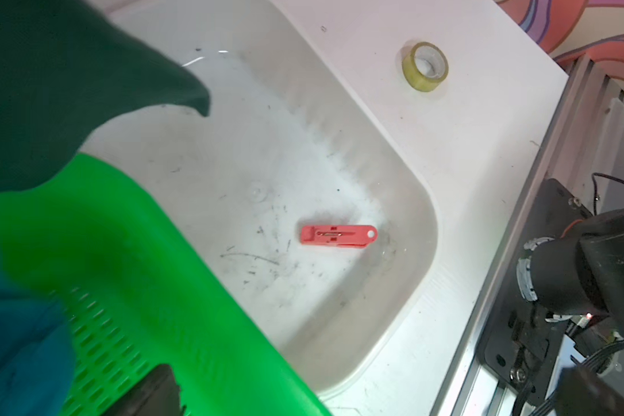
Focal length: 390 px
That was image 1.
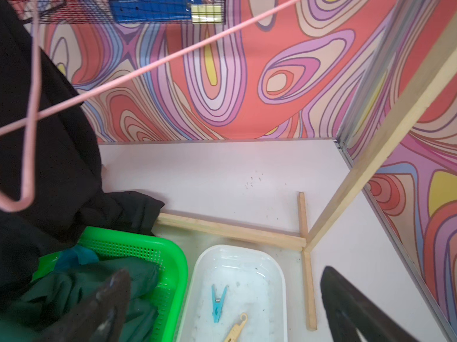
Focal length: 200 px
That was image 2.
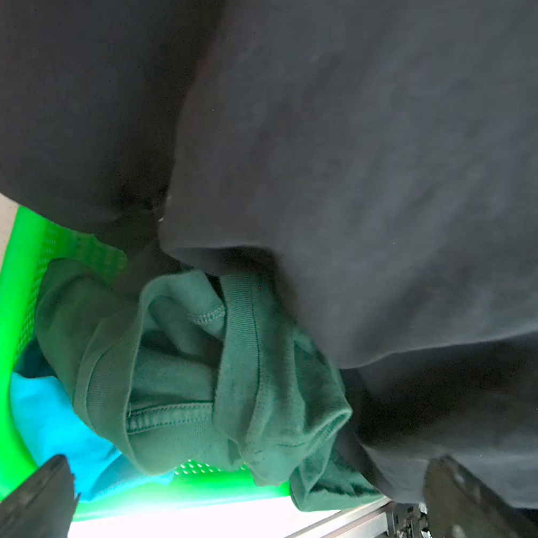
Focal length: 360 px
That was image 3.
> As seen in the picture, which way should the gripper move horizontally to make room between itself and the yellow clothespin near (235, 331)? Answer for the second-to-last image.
Left.
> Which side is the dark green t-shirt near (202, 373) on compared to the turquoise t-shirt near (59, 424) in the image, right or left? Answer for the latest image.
Right.
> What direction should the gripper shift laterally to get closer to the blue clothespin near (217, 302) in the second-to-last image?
Left.
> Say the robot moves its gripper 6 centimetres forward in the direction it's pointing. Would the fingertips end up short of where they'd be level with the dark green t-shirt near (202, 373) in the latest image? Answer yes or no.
Yes.
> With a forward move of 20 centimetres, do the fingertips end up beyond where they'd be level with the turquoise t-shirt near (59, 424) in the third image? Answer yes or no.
Yes.
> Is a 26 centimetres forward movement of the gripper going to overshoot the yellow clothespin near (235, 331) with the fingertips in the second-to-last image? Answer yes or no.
Yes.
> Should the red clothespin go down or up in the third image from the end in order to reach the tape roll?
Up.
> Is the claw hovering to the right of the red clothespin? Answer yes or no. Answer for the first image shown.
Yes.
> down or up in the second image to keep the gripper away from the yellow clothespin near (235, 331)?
Up.
